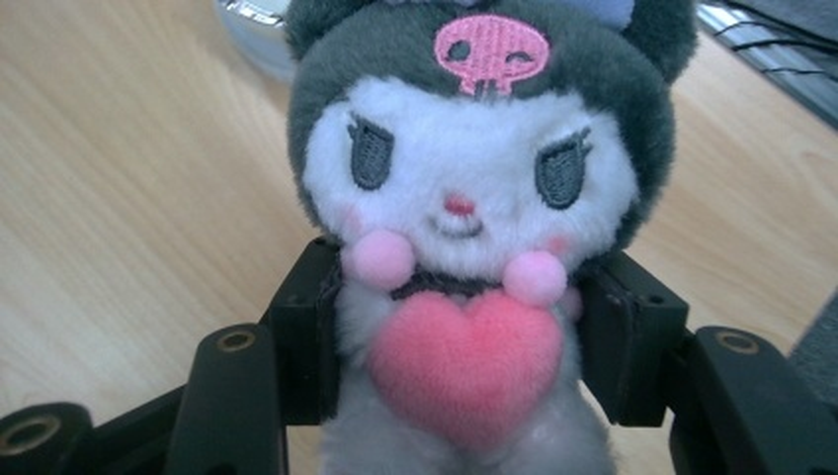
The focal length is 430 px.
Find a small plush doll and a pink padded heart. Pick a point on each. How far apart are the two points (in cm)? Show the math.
Small plush doll: at (481, 129), depth ≈ 6.9 cm
Pink padded heart: at (463, 361), depth ≈ 6.8 cm
Gap in the image plane ≈ 3.7 cm
Depth gap = 6.9 - 6.8 = 0.1 cm
Total distance = √(gap in the image plane² + depth gap²) = √(3.7² + 0.1²) = 3.7 cm
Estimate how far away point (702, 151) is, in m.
0.304
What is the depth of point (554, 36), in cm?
6.8
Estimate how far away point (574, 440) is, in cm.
7.0
